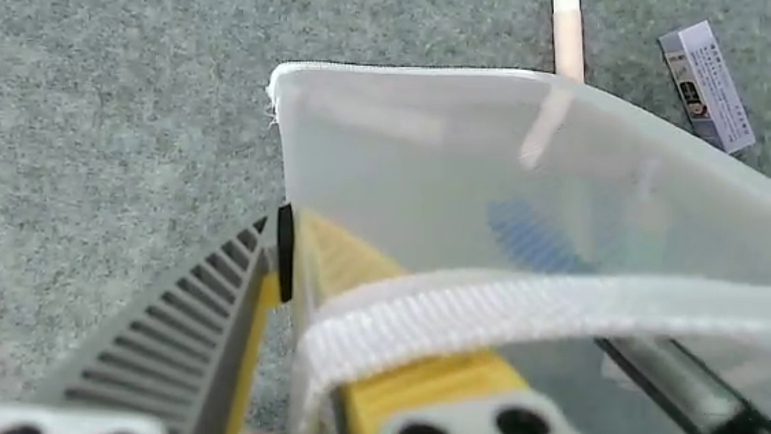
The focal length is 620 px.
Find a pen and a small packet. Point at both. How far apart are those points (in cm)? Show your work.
Pen: at (567, 28), depth ≈ 28.2 cm
Small packet: at (707, 89), depth ≈ 28.5 cm
Offset across the image ≈ 7.1 cm
Depth offset = 28.5 - 28.2 = 0.3 cm
Straight-line distance = √(offset across the image² + depth offset²) = √(7.1² + 0.3²) = 7.1 cm
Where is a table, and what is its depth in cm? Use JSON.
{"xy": [101, 13], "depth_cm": 27.0}
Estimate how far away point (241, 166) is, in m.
0.27
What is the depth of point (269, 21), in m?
0.27
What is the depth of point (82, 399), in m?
0.07
